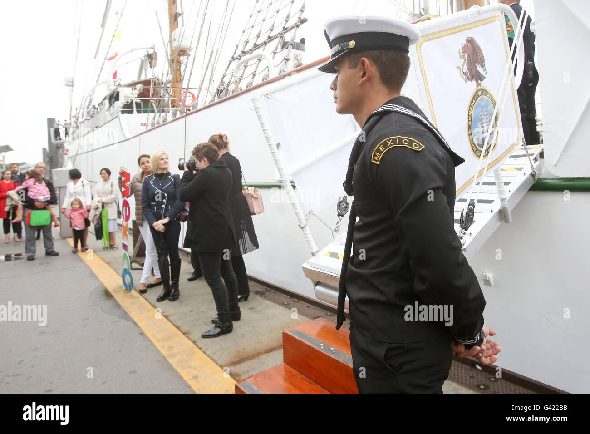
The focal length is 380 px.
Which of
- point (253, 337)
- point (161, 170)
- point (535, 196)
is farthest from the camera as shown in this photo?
point (161, 170)

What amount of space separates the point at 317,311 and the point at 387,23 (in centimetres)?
362

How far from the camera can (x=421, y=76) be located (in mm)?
1992

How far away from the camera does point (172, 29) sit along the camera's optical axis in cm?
1241

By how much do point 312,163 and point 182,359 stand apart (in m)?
2.10

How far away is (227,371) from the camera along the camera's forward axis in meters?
3.17

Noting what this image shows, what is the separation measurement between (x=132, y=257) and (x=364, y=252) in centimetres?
646

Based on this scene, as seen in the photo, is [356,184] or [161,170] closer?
[356,184]

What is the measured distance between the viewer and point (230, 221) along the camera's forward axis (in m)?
3.90

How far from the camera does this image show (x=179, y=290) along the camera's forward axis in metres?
5.12

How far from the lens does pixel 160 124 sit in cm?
851

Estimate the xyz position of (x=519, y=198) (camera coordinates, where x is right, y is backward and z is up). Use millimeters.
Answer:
(1504, -2549, 126)

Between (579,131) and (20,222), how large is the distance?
37.4ft

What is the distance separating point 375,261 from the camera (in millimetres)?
1186

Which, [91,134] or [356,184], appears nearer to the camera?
[356,184]

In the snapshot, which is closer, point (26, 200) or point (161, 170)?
point (161, 170)

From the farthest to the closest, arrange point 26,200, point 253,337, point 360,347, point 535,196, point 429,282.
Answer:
point 26,200 > point 253,337 > point 535,196 > point 360,347 > point 429,282

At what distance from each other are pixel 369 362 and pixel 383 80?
92 centimetres

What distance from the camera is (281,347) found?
362 cm

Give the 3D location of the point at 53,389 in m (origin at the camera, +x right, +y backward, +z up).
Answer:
(-1.85, -2.92, -1.32)

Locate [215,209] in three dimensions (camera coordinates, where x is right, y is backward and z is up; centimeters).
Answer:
(-79, -375, 7)
